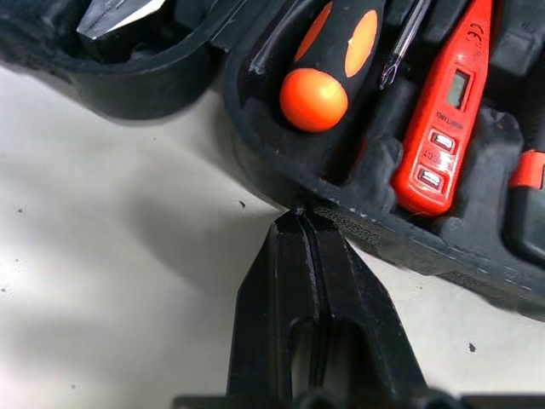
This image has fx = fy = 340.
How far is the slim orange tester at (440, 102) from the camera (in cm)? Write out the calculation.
Physical size: about 1.9 cm
Endpoints: (419, 97), (477, 113)
Apparent size = sqrt((477 - 419)^2 + (113 - 97)^2) = 60 px
Distance from the camera = focal length * physical size / apparent size = 340 * 1.9 / 60 = 10.8 cm
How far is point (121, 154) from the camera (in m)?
0.11
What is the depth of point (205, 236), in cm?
10.2
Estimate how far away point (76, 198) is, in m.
0.10
